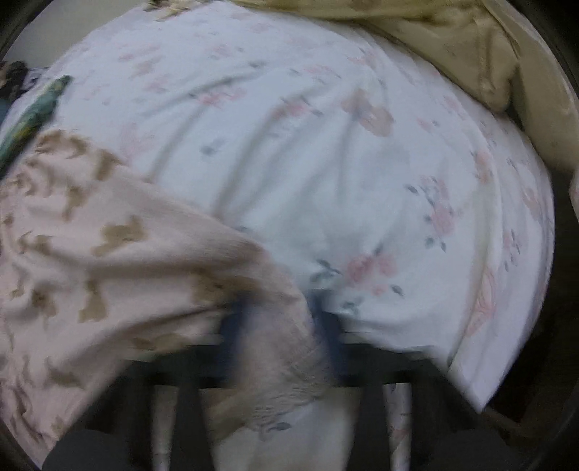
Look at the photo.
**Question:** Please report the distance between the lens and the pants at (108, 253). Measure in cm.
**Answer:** 10.2

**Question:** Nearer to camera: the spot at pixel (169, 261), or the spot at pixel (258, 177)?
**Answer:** spot at pixel (169, 261)

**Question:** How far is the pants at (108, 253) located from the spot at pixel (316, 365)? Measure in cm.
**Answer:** 13.3

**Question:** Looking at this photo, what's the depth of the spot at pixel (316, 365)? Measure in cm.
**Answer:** 10.6

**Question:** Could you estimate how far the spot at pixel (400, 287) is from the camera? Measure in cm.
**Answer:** 12.8

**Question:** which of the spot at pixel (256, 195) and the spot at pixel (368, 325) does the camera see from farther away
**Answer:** spot at pixel (256, 195)

